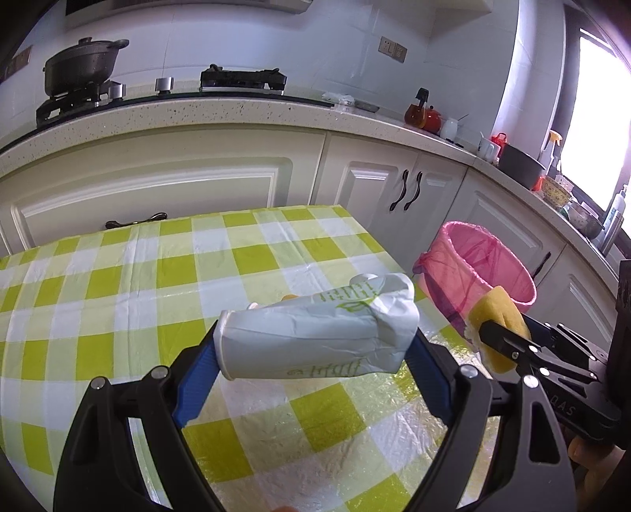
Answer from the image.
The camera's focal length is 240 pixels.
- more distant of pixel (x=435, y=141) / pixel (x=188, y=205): pixel (x=435, y=141)
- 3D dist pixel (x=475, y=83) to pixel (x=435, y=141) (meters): 0.67
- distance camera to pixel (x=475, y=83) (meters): 0.70
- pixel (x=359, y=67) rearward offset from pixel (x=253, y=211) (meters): 0.40
